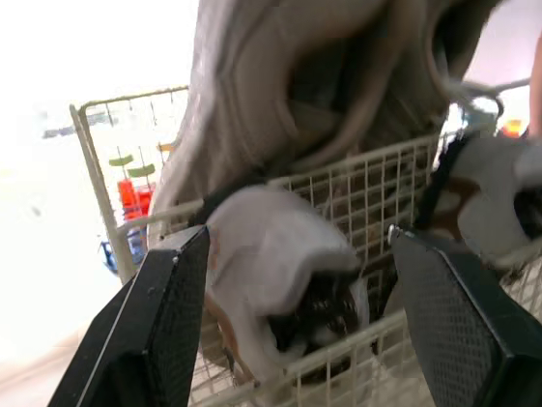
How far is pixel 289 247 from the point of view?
0.424 ft

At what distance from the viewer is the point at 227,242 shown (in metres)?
0.145

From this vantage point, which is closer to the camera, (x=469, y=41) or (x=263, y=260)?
(x=263, y=260)

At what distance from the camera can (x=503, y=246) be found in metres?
0.193

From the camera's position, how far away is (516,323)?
62mm

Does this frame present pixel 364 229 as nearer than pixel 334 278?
No

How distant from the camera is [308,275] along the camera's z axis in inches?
4.89

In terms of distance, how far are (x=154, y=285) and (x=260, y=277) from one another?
65mm

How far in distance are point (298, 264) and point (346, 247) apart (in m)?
0.019

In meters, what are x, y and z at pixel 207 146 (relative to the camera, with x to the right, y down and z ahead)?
(-0.029, -0.026, 0.172)

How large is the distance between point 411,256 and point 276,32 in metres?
0.093

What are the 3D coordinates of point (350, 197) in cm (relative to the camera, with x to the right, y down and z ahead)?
(4.8, -0.3, 23.5)

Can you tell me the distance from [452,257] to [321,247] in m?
0.052

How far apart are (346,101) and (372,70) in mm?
18

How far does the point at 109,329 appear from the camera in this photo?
63 millimetres

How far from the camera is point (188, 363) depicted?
0.253 ft

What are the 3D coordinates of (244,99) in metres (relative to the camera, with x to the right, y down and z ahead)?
(-0.011, -0.043, 0.158)

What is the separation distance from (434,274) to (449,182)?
15.0 cm

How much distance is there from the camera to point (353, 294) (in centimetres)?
14.4

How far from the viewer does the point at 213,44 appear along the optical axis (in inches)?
6.21

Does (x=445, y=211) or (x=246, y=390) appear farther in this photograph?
(x=445, y=211)
